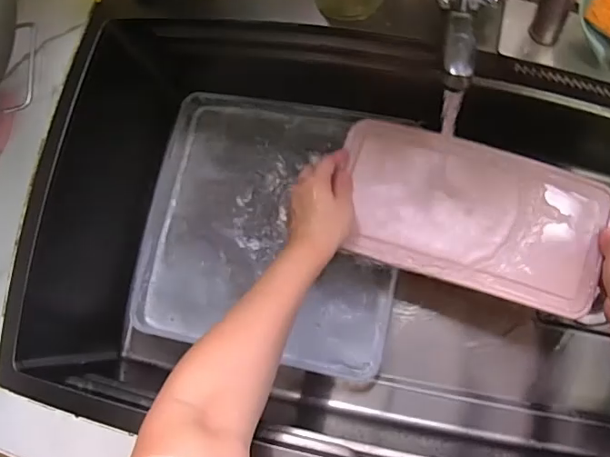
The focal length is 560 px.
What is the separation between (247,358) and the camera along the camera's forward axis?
1.295ft

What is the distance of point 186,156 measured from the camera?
0.709 metres

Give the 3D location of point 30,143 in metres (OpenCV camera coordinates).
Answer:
(-0.286, -0.098, 0.530)

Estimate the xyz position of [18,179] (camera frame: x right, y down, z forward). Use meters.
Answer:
(-0.297, -0.061, 0.523)

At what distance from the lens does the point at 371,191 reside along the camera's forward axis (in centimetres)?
59.1

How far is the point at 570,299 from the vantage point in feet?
1.666

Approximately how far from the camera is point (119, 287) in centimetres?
69.9

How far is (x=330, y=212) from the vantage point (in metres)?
0.540

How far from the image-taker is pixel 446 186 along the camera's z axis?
574 millimetres

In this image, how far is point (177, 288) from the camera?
670 millimetres

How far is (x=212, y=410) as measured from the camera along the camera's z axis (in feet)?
1.161
